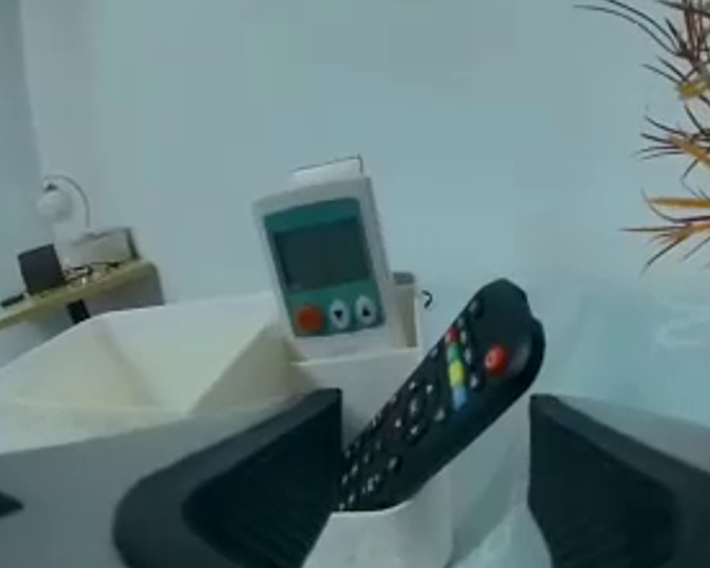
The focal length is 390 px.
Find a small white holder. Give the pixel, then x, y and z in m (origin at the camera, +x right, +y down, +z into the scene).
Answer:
[392,528], at (0.011, 0.090, 0.136)

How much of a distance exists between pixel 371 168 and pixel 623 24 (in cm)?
33.6

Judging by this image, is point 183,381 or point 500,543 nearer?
point 500,543

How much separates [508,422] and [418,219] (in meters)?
0.294

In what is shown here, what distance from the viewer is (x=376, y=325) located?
186 mm

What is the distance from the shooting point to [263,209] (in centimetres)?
18.0

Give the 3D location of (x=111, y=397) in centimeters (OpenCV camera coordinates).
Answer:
(-17.9, 8.7, 27.6)

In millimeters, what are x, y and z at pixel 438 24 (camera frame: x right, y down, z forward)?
(80, -271, 340)

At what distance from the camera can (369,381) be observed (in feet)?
0.622

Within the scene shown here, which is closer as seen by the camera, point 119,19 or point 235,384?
point 235,384

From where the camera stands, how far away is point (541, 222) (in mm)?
354

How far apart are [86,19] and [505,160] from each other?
1.939m

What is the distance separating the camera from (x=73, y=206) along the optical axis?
1.326 metres

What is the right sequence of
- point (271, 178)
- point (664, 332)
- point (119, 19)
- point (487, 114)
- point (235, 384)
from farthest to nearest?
1. point (119, 19)
2. point (271, 178)
3. point (487, 114)
4. point (664, 332)
5. point (235, 384)

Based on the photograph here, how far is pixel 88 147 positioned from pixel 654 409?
7.083ft

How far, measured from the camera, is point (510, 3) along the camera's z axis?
280mm

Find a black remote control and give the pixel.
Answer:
[443,391]

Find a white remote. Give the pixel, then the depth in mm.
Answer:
(330, 260), 181 mm

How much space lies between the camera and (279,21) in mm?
509

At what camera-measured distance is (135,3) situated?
2.932 ft
